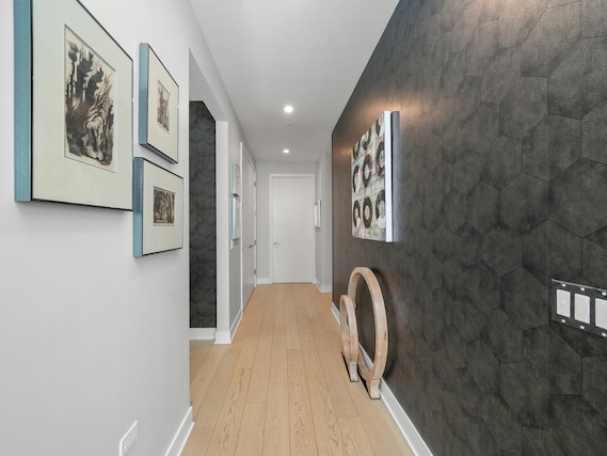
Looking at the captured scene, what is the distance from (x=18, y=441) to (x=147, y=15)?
1.47 metres

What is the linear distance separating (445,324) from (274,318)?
298 centimetres

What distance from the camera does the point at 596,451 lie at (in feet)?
2.57

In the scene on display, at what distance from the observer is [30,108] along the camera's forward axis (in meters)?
0.70

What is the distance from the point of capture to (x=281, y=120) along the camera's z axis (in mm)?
4041

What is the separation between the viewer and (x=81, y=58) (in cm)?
88

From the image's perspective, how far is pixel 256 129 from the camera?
443 cm

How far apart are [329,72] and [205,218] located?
5.91 ft

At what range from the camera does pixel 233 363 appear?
9.30 ft

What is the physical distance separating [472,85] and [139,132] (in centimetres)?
125

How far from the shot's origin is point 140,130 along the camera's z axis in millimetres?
1266

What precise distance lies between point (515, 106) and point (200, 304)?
314 centimetres

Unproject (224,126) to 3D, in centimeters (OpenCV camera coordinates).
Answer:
(-78, -99, 329)

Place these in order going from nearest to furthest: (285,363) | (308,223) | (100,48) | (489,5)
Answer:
(100,48)
(489,5)
(285,363)
(308,223)

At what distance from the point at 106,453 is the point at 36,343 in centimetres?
53

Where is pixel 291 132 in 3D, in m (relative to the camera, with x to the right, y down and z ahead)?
(-0.16, -1.29, 4.58)

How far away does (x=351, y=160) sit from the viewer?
319 centimetres

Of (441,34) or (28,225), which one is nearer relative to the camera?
(28,225)

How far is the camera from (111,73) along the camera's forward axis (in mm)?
1037

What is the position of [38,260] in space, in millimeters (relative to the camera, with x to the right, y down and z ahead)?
(-616, 75, 769)

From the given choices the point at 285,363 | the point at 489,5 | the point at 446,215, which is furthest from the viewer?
the point at 285,363

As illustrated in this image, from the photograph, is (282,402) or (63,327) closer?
(63,327)

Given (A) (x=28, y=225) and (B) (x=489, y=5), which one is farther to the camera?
(B) (x=489, y=5)
